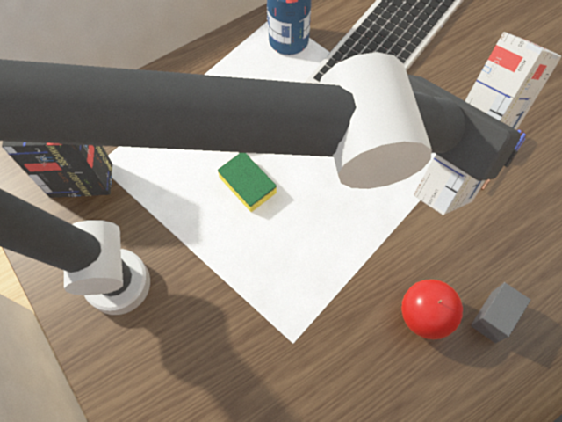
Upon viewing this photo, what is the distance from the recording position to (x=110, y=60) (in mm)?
1243

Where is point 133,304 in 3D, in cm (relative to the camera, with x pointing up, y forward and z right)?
(-13.5, 79.0, -21.4)

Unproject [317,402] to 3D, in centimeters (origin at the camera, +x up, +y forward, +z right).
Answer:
(-26.6, 75.7, 5.1)

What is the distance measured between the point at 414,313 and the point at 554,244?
28.2cm

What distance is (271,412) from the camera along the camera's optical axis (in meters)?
0.75

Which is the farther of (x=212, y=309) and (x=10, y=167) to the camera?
(x=10, y=167)

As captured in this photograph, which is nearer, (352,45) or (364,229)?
(364,229)

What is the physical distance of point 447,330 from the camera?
737 mm

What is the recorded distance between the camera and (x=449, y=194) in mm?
568

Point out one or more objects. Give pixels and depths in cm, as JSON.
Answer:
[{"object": "block", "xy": [500, 313], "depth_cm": 75.1}, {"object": "sponge", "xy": [247, 181], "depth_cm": 86.2}, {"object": "box", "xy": [500, 99], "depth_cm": 52.2}]

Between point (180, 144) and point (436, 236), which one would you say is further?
point (436, 236)

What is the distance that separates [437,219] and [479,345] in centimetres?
20.2

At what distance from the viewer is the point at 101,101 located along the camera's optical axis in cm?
35.4

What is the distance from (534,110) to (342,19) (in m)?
0.39

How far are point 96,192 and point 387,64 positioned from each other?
608 mm

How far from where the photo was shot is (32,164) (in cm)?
78.2

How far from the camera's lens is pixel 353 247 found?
84.7 cm

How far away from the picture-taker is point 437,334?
29.09 inches
